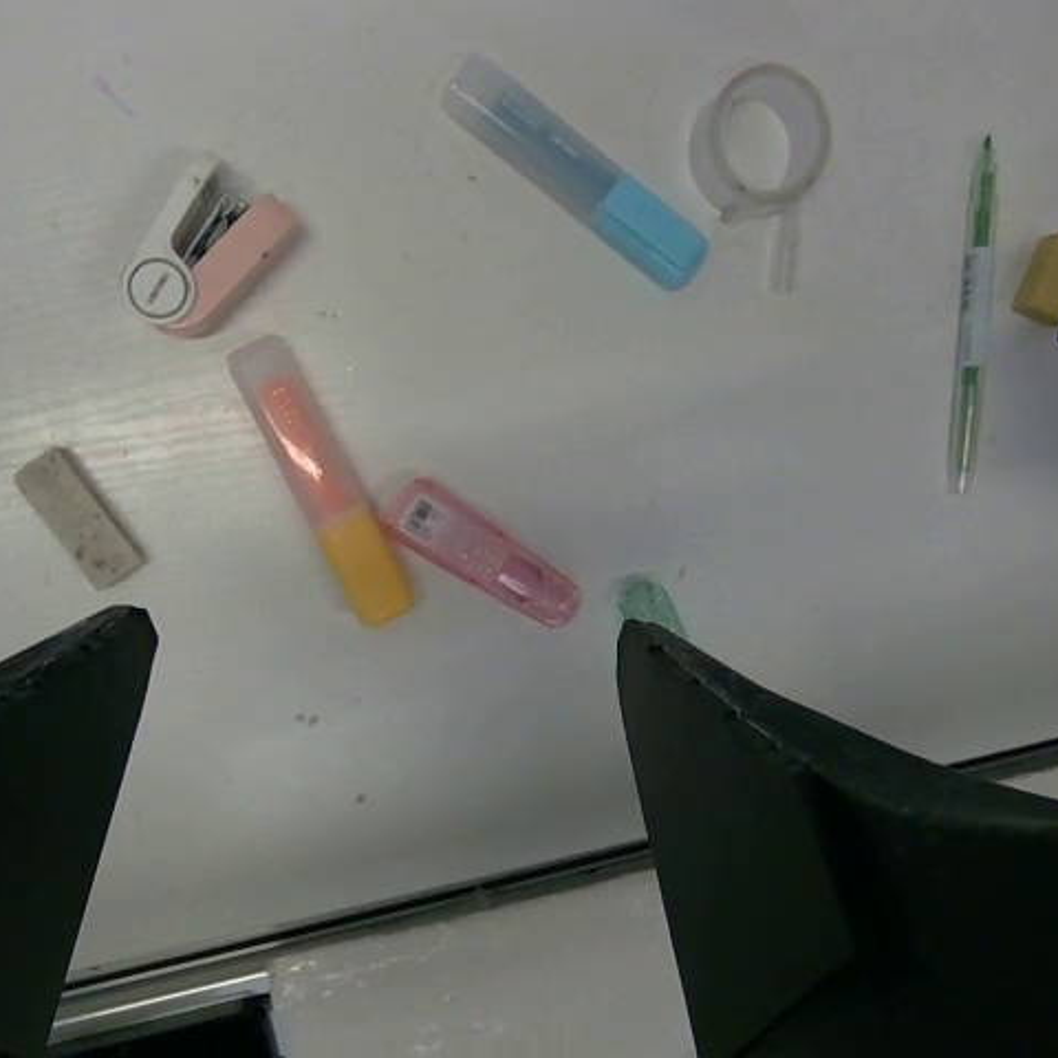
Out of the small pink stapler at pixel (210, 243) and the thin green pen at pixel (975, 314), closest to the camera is the small pink stapler.
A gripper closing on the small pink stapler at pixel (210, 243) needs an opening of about 3.9 centimeters.
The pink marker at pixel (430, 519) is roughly 2.4 centimeters across.
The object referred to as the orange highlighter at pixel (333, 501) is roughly 11.5 centimeters long.
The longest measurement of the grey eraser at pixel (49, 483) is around 5.4 centimeters.
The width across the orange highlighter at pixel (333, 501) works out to 2.2 centimeters.
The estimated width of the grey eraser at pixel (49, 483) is 2.1 centimeters.
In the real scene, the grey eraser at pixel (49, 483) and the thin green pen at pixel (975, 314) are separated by 37.8 centimeters, point to point.
